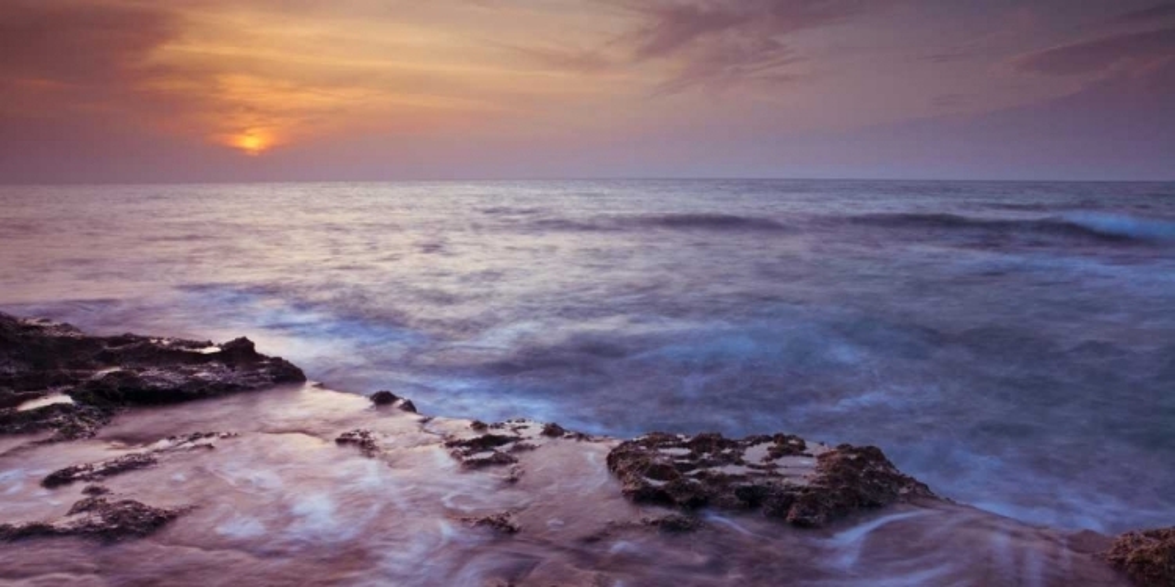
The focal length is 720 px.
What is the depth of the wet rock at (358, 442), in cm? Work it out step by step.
Endpoints: (337, 436), (379, 452)
True size ≈ 26.0 cm
Apparent size = √((379 − 337)² + (452 − 436)²) = 45 px
Depth = focal length × true size ÷ apparent size = 720 × 26.0 ÷ 45 = 416.0 cm
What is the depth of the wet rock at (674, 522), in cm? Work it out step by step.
Endpoints: (641, 521), (701, 522)
True size ≈ 25.3 cm
Apparent size = √((701 − 641)² + (522 − 521)²) = 60 px
Depth = focal length × true size ÷ apparent size = 720 × 25.3 ÷ 60 = 303.6 cm
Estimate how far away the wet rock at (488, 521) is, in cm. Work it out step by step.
Endpoints: (461, 518), (520, 530)
True size ≈ 25.6 cm
Apparent size = √((520 − 461)² + (530 − 518)²) = 60 px
Depth = focal length × true size ÷ apparent size = 720 × 25.6 ÷ 60 = 307.2 cm
